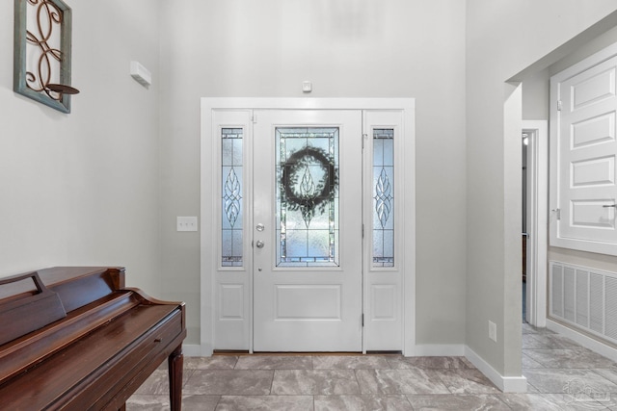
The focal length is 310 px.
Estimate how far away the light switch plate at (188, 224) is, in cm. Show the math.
Edges: (176, 224), (197, 224)
Real span ≈ 18.0 cm
Apparent span = 197 - 176 = 21 px
Depth = focal length × real span / apparent span = 310 × 18.0 / 21 = 265.7 cm
